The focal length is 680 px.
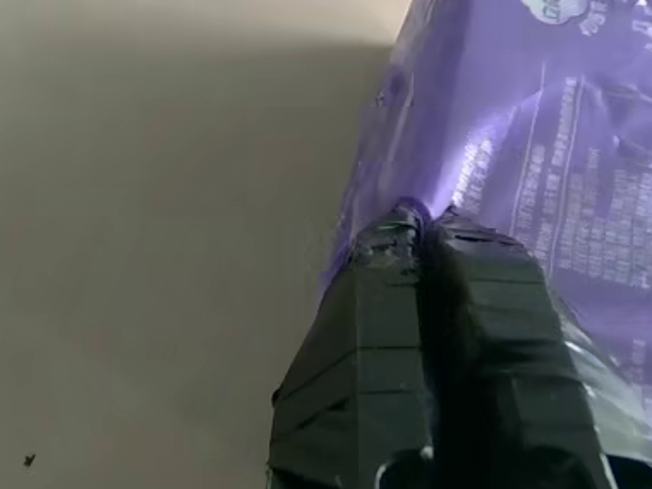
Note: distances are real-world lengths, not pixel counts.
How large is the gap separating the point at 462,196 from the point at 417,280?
30 millimetres

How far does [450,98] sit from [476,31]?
1.3 centimetres

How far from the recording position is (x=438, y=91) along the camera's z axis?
102 millimetres

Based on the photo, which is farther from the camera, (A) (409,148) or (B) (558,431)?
(A) (409,148)

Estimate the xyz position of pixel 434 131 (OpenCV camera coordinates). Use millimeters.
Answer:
(16, -17, 100)

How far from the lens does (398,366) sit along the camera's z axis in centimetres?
6.2

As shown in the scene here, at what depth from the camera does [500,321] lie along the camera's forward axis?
65 millimetres

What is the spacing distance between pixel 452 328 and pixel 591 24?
0.219ft

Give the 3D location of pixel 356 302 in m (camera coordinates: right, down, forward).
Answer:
(0.003, 0.006, 0.069)

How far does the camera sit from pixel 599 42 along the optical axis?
107mm

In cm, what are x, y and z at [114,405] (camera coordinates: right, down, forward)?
(-3.6, 2.8, 12.0)

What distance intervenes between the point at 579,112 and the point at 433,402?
2.50 inches

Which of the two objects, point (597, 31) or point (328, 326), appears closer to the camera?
point (328, 326)

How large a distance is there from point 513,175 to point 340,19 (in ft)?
0.266

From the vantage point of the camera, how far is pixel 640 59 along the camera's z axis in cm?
10.8

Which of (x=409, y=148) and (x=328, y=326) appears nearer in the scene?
(x=328, y=326)

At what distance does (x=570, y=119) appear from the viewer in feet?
0.343

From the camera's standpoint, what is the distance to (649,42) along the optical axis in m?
0.108

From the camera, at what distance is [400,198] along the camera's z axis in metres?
0.101

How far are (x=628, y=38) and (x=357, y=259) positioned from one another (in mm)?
66

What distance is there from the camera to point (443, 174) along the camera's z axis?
100 mm
